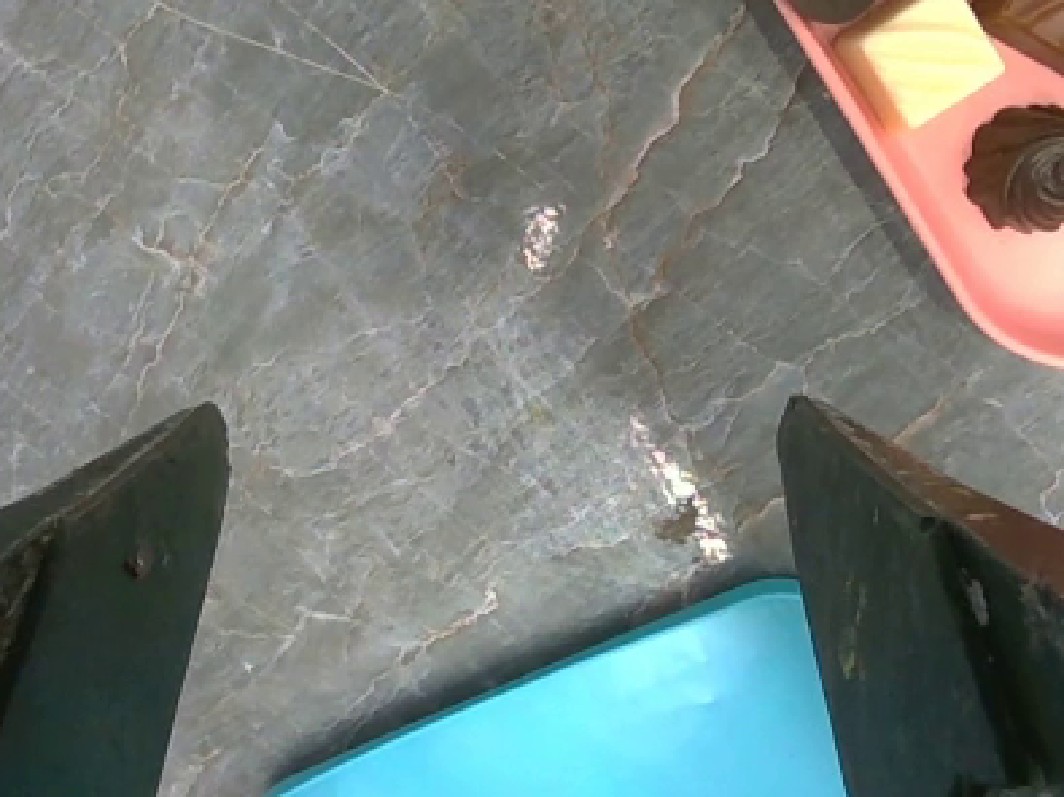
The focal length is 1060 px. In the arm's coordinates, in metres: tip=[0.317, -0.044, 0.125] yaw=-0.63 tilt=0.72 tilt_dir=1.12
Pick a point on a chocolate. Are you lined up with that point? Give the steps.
Chocolate: at (1051, 6)
Spot straight below the gripper: (580, 290)
Gap right in the image ≈ 0.099 m
Gap up in the image ≈ 0.064 m
Image right, in the arm's axes = (cos(yaw), sin(yaw)) = (cos(-0.63), sin(-0.63)) = (0.808, -0.589)
Image up, in the arm's axes = (-sin(yaw), cos(yaw)) = (0.589, 0.808)
Move = gap right · image right + gap up · image up = 0.099 · (0.808, -0.589) + 0.064 · (0.589, 0.808) = (0.118, -0.007) m
New position = tip + move = (0.317, -0.044) + (0.118, -0.007) = (0.435, -0.051) m
Length of the move = √(0.118² + (-0.007)²) = 0.118 m
Lined up (within 0.02 m)? 0.118 ≥ 0.02, so no
